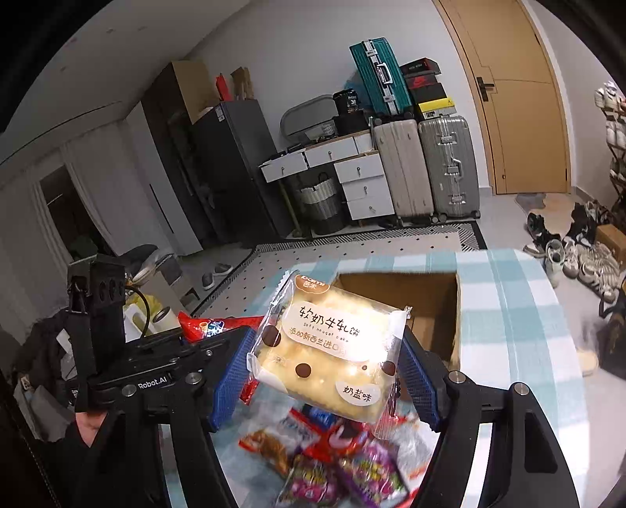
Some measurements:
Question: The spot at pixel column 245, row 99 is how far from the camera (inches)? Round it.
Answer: 71

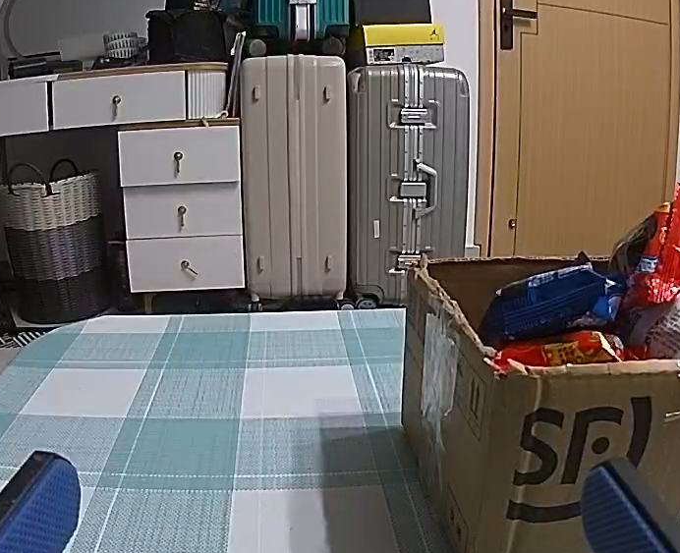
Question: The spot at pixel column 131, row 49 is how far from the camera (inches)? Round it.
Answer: 67

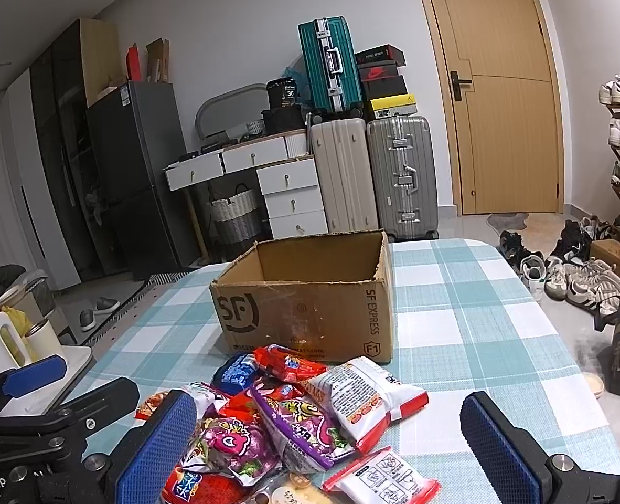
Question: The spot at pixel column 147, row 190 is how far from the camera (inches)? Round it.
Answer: 78

